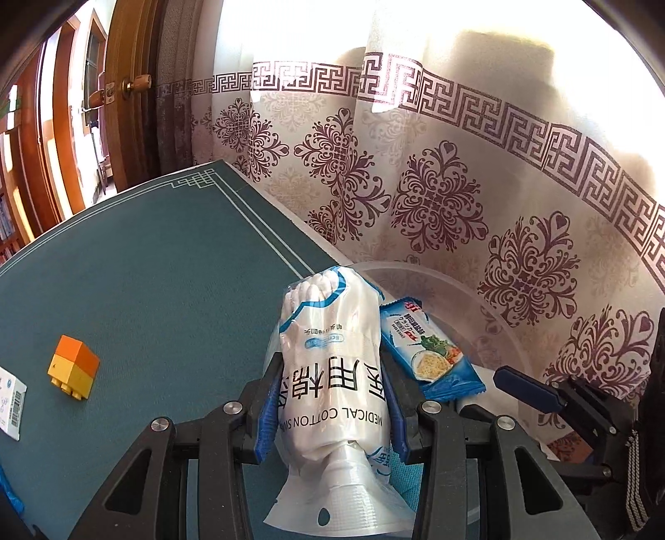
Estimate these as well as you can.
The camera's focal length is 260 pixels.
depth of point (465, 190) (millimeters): 235
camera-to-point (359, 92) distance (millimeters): 175
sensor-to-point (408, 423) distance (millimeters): 73
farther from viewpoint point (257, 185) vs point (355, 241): point (257, 185)
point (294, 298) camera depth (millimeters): 115
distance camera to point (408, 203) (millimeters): 282
